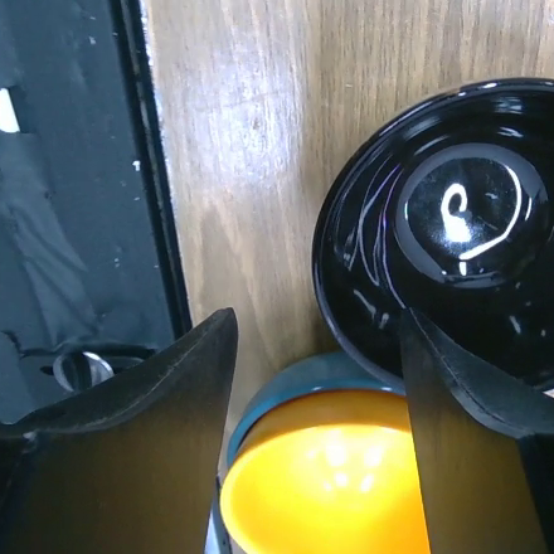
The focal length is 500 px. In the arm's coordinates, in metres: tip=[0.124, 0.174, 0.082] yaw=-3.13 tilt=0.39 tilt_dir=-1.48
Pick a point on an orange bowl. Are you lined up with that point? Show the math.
Orange bowl: pixel (321, 481)
Going straight down, the gripper lands at: (318, 305)
Offset right in the image ≈ -0.005 m
Offset up in the image ≈ -0.127 m
Image right, in the arm's axes = (cos(yaw), sin(yaw)) = (cos(-3.13), sin(-3.13)) = (-1.000, -0.012)
Image up, in the arm's axes = (-sin(yaw), cos(yaw)) = (0.012, -1.000)
Move = offset right * image right + offset up * image up = -0.005 * (-1.000, -0.012) + (-0.127) * (0.012, -1.000) = (0.003, 0.127) m
Target = tip + move = (0.124, 0.174) + (0.003, 0.127) = (0.127, 0.301) m
Distance to move = sqrt(0.003^2 + 0.127^2) = 0.127 m
Lined up (within 0.02 m)? 0.127 >= 0.02, so no
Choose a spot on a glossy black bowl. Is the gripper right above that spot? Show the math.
Glossy black bowl: pixel (516, 208)
Going straight down, the gripper lands at: (318, 305)
Offset right in the image ≈ 0.073 m
Offset up in the image ≈ 0.014 m
Image right, in the arm's axes = (cos(yaw), sin(yaw)) = (cos(-3.13), sin(-3.13)) = (-1.000, -0.012)
Image up, in the arm's axes = (-sin(yaw), cos(yaw)) = (0.012, -1.000)
Move = offset right * image right + offset up * image up = 0.073 * (-1.000, -0.012) + 0.014 * (0.012, -1.000) = (-0.073, -0.015) m
Target = tip + move = (0.124, 0.174) + (-0.073, -0.015) = (0.051, 0.159) m
Distance to move = sqrt((-0.073)^2 + (-0.015)^2) = 0.075 m
Lined up (within 0.02 m)? 0.075 >= 0.02, so no
